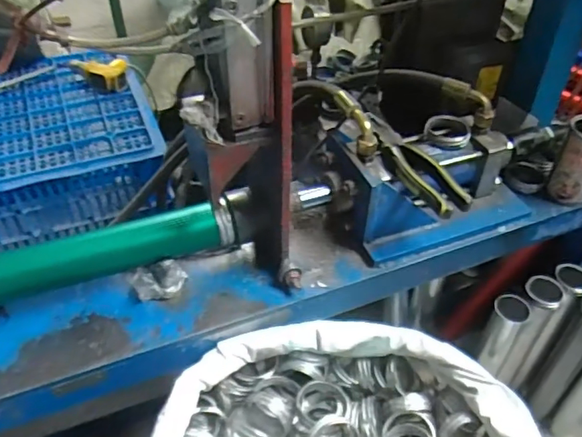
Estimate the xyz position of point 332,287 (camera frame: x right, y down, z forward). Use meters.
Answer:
(0.049, 0.082, 0.614)

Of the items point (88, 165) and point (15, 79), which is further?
point (15, 79)

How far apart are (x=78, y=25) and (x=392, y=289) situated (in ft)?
7.251

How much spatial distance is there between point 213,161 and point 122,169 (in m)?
0.555

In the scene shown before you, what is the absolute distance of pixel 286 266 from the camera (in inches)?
23.64

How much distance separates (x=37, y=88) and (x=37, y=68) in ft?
0.255

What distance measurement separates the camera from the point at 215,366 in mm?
581

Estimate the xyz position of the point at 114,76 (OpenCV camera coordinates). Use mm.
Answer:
(-371, -299, 1123)

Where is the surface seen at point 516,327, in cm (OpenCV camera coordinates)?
(35.4, 17.1, 80.2)

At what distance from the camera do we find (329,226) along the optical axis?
0.678 meters

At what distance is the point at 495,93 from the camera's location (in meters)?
0.804

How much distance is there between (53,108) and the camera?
3.587ft

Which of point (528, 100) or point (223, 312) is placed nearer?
point (223, 312)

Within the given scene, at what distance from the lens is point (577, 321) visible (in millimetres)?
809

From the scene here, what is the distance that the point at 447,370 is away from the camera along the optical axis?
0.571m

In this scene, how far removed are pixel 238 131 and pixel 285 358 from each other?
0.284 meters

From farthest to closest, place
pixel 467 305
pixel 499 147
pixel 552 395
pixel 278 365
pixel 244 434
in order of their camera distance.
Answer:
1. pixel 467 305
2. pixel 552 395
3. pixel 499 147
4. pixel 278 365
5. pixel 244 434

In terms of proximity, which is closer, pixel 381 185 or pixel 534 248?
pixel 381 185

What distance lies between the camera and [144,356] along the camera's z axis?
554mm

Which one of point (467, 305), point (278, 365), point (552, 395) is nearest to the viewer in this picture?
point (278, 365)

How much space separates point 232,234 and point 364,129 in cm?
19.8

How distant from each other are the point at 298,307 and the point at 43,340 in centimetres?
27.3

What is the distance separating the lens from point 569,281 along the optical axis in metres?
0.841
